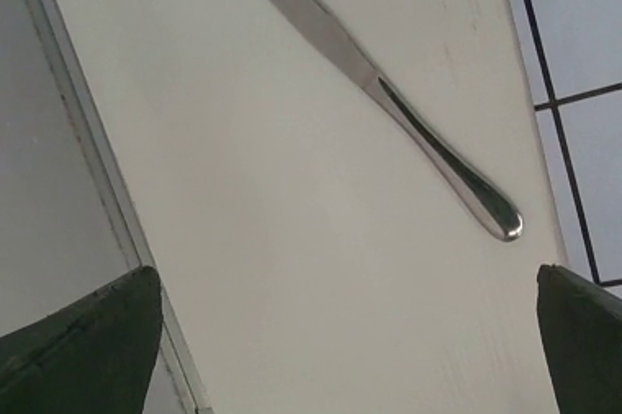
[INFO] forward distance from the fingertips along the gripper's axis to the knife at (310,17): 17.7 centimeters
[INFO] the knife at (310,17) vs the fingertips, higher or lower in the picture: higher
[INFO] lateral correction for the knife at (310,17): left
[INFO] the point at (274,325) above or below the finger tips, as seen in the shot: below
